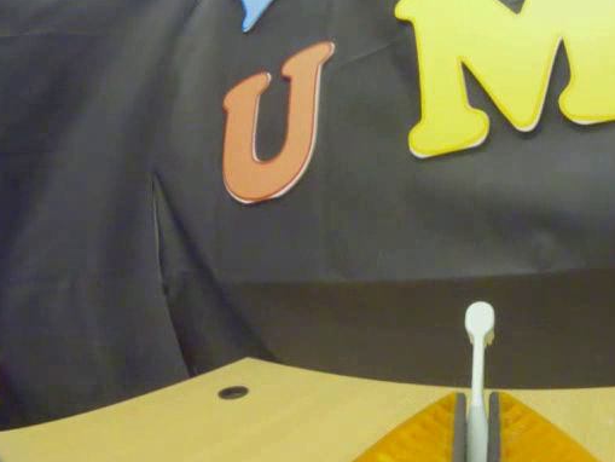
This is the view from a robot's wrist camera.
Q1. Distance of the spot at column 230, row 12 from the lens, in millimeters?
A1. 882 millimeters

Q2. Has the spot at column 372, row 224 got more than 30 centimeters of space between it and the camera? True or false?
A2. true

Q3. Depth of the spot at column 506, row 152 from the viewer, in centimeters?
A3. 37.6 centimeters

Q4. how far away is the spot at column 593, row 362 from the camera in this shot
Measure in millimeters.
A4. 315 millimeters

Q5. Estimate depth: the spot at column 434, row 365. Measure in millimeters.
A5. 460 millimeters

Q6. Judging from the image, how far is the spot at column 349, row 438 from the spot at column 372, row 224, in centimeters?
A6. 30.7 centimeters

